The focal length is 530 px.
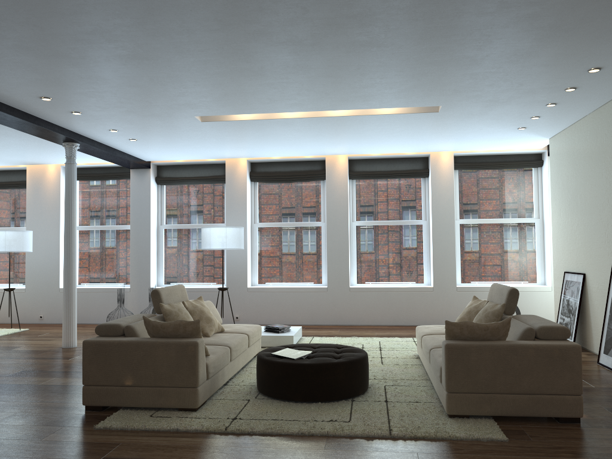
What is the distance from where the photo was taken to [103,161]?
9627 mm

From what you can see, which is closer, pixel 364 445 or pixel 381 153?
pixel 364 445

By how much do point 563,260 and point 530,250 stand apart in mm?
1777

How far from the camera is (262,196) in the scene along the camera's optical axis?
9.99m

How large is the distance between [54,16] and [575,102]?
5.45 metres

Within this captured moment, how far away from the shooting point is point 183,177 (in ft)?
33.0

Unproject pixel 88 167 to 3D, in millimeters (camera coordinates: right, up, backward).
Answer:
(-4209, 1210, -10269)

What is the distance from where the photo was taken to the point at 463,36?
4.20m

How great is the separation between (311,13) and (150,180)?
6.82m

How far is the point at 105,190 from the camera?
34.0ft

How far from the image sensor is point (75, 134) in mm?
7361

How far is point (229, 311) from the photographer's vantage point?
378 inches

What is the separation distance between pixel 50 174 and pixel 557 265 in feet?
29.7

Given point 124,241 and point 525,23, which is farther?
point 124,241

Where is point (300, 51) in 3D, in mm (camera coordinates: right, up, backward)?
(-48, 1504, -4484)

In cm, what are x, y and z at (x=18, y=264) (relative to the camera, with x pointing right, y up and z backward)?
(-569, -69, -1049)

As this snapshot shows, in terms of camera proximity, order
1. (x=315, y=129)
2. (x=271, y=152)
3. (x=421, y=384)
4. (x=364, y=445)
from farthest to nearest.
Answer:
(x=271, y=152)
(x=315, y=129)
(x=421, y=384)
(x=364, y=445)

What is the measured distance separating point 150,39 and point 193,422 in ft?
9.84

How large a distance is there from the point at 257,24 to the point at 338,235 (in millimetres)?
5801

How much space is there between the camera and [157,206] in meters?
10.2

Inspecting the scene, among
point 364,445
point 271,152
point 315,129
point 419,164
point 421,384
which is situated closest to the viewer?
point 364,445

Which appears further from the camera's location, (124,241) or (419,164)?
(124,241)

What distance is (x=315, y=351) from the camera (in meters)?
5.06
